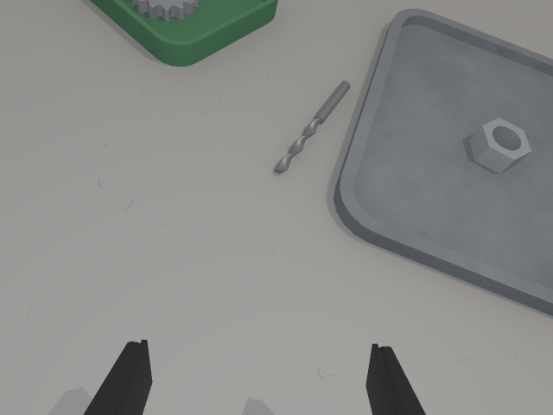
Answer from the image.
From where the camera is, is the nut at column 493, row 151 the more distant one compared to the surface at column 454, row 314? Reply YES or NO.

YES

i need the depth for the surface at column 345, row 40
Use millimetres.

289

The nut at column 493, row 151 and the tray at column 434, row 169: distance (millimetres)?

33

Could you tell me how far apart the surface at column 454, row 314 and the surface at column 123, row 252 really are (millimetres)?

150

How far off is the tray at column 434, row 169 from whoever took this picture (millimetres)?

243

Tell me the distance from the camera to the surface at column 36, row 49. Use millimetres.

238

